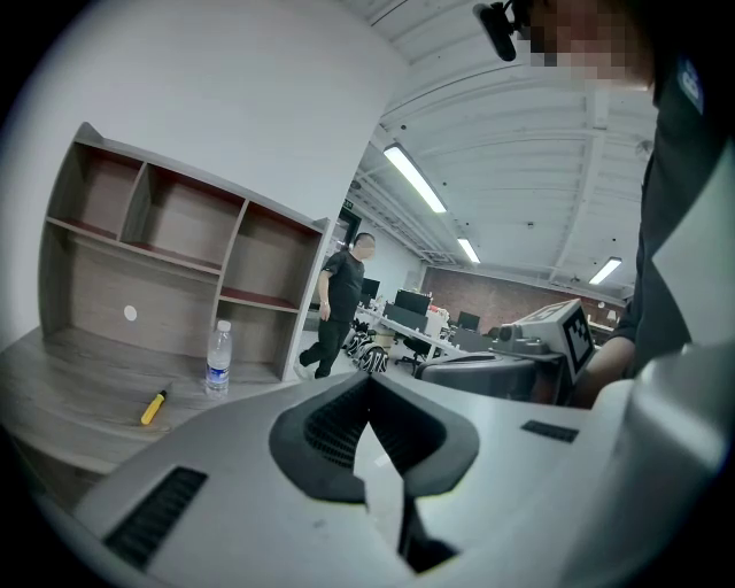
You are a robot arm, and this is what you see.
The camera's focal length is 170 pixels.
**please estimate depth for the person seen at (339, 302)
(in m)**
About 1.492 m

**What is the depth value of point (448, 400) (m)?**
About 0.065 m

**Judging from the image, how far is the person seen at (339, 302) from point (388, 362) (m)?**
About 1.909 m

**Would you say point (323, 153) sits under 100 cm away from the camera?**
Yep

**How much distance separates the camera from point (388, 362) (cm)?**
About 287.9 cm

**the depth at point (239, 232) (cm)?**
About 46.3 cm

